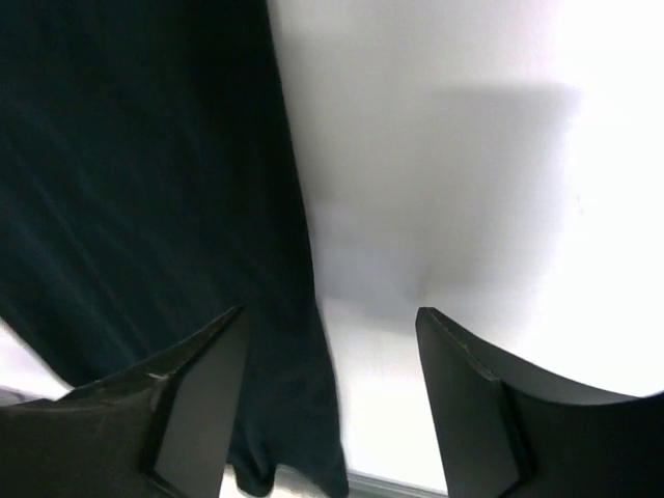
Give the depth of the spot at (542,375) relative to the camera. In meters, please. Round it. 0.08 meters
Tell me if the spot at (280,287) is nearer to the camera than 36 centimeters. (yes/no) yes
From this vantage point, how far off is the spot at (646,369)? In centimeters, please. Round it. 16 centimeters
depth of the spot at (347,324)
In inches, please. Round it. 7 inches
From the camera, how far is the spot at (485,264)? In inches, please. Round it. 6 inches
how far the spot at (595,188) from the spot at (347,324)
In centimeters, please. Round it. 11 centimeters
